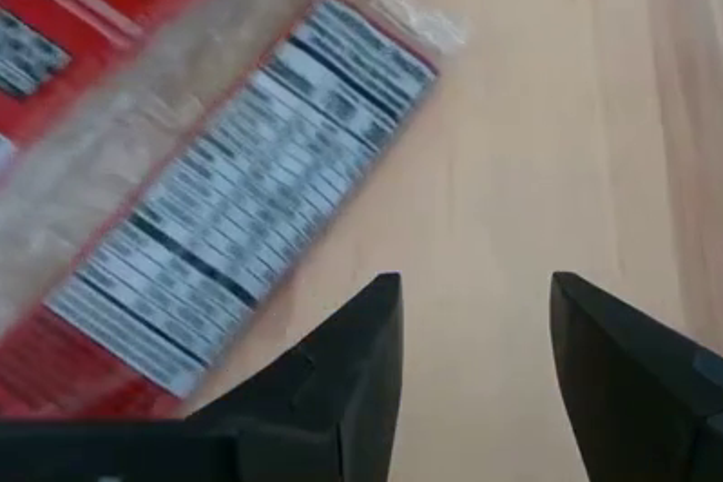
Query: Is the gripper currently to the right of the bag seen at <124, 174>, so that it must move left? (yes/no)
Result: yes
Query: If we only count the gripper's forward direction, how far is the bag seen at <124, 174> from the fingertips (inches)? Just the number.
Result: 1.8
